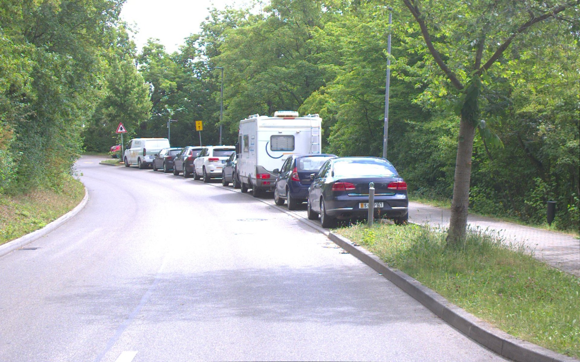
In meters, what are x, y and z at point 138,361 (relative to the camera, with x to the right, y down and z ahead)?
(-1.14, 1.40, 7.91)

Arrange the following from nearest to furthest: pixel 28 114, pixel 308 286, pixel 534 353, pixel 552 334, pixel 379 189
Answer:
1. pixel 534 353
2. pixel 552 334
3. pixel 308 286
4. pixel 379 189
5. pixel 28 114

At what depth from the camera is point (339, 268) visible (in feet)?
47.2

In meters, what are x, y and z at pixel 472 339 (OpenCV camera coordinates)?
(1.55, 1.36, 8.73)

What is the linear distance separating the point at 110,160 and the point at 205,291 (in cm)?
6480

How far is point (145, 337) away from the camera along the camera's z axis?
29.3 feet

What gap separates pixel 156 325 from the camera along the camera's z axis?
967 centimetres

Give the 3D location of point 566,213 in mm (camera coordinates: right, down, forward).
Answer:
(6599, 856, 24498)

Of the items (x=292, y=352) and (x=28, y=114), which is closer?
(x=292, y=352)

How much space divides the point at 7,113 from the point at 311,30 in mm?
38073

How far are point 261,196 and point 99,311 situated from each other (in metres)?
25.4

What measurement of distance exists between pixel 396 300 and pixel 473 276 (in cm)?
132

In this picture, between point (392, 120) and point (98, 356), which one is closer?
point (98, 356)

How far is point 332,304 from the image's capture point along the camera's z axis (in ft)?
35.8

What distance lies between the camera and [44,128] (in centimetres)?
2914

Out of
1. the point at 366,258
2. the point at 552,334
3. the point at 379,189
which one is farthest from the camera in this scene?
the point at 379,189

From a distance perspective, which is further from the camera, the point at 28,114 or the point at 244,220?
the point at 28,114

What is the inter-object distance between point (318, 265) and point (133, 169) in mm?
50520

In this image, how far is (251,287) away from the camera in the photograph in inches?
489

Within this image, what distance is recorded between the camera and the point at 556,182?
24.9m

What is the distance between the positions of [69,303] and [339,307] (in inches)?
114

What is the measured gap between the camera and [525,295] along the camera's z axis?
9876 millimetres

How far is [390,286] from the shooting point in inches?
491
